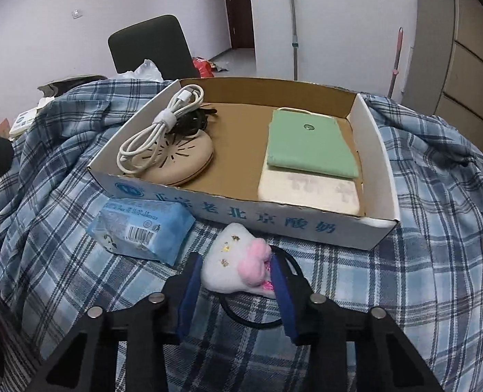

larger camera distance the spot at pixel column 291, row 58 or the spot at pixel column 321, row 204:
the spot at pixel column 291, row 58
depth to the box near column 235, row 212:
13.2 cm
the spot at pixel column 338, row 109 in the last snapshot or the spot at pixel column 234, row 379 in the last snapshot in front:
the spot at pixel column 234, row 379 in the last snapshot
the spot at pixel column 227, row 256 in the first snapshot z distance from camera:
11.5 cm
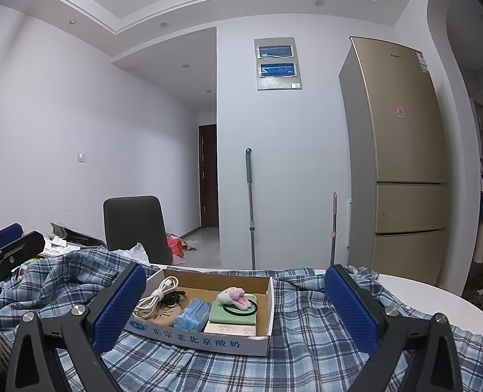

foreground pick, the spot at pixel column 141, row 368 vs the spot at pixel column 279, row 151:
the spot at pixel column 141, row 368
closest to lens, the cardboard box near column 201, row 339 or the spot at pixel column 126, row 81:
the cardboard box near column 201, row 339
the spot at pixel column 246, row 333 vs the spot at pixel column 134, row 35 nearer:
the spot at pixel column 246, row 333
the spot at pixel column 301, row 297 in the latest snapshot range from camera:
35.4 cm
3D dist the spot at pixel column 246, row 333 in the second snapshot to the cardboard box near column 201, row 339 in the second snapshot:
6.2 cm
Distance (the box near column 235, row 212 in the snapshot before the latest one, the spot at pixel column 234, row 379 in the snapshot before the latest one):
10.4 cm
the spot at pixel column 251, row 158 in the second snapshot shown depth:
146.9 cm
